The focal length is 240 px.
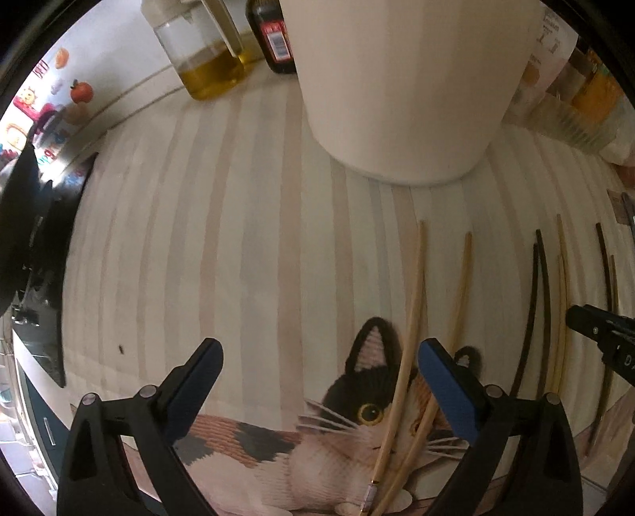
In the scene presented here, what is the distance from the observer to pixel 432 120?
92 millimetres

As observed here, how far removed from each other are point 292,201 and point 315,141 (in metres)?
0.06

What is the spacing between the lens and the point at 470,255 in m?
0.14

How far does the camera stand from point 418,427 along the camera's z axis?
127 mm

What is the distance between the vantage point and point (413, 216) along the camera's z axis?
154 millimetres

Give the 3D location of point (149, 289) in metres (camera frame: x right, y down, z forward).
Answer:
(-0.144, 0.015, 0.171)

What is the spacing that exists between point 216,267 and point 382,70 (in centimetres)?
15.8

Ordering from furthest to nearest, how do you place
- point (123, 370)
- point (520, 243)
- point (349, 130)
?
point (123, 370)
point (520, 243)
point (349, 130)

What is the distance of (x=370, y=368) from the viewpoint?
14.0 cm

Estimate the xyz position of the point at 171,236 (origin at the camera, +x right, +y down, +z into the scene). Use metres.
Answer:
(-0.124, -0.029, 0.176)

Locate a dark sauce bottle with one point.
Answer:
(275, 35)

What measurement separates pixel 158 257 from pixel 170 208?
44 millimetres

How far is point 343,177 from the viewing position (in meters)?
0.17

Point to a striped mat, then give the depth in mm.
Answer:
(246, 222), 168 mm

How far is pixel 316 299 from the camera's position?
0.499 ft

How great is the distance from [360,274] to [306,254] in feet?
0.12

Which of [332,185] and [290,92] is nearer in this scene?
[332,185]

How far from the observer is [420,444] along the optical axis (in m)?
0.12

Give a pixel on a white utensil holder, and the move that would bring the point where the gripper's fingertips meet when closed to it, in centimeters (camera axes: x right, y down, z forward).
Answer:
(404,79), offset (3.6, -11.4, -5.8)

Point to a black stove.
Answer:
(28, 237)

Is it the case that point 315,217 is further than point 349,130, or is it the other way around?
point 315,217

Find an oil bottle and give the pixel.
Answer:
[202,52]
